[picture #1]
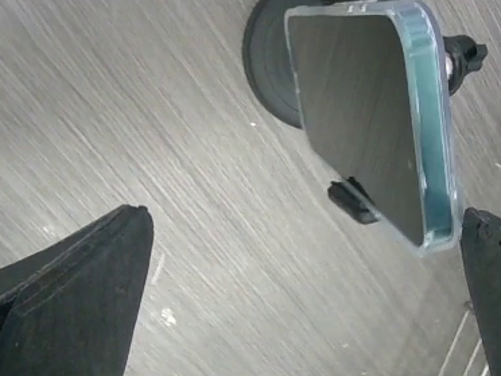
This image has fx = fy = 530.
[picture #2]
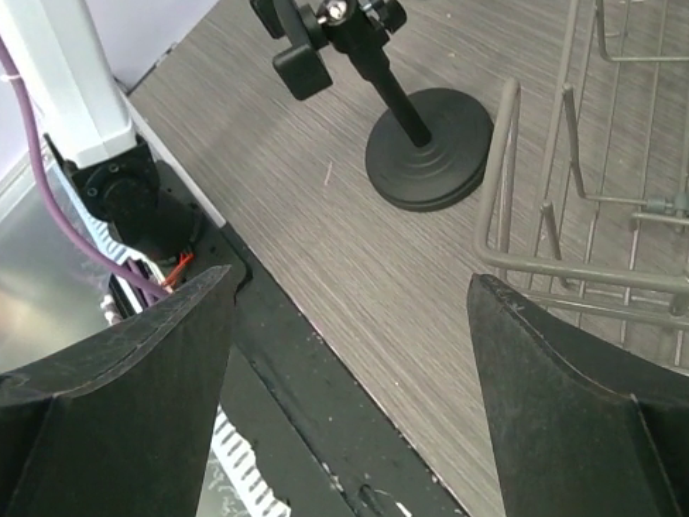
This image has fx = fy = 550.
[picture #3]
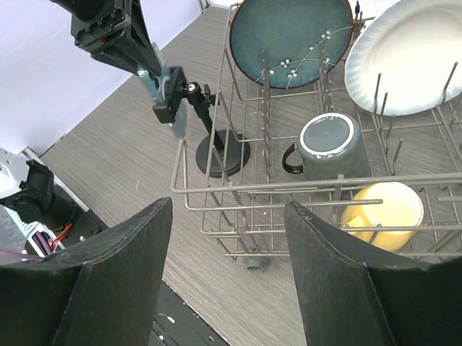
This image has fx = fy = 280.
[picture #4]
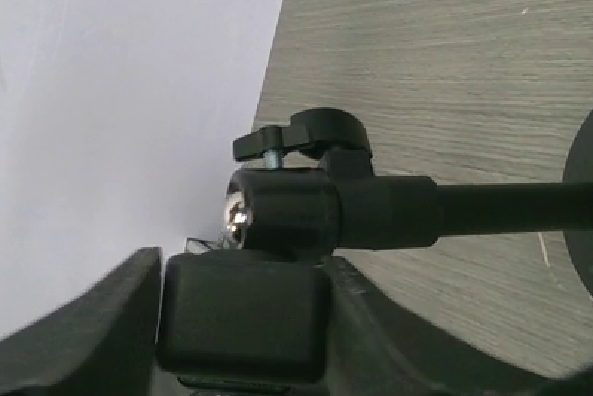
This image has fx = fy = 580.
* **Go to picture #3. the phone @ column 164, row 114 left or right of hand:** left
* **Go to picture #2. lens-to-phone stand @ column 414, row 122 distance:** 0.426 m
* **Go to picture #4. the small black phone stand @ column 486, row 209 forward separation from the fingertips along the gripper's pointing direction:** 0.031 m
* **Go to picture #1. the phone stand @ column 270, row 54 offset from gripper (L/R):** 0.027 m to the left
